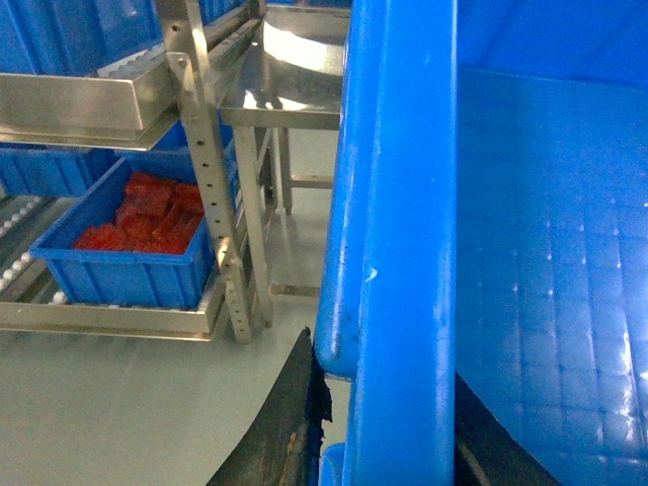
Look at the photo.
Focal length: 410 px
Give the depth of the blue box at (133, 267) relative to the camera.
88.1 centimetres
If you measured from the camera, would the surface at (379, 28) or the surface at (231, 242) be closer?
The surface at (379, 28)
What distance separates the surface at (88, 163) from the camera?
125.1 centimetres
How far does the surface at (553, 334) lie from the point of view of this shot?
22.7 centimetres
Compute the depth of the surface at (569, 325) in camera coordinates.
22.9 centimetres
